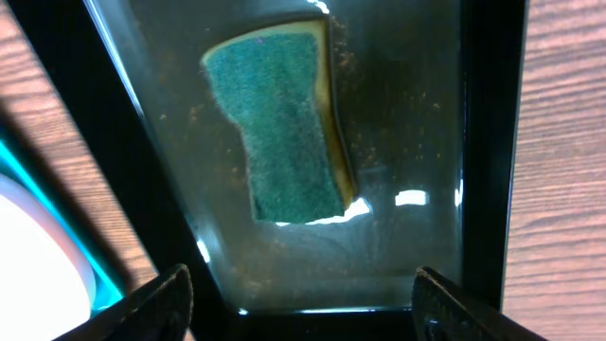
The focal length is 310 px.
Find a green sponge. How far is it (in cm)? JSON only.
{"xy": [266, 66], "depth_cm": 13.0}
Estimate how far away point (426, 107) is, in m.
0.155
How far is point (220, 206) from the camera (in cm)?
20.2
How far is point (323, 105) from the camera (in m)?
0.138
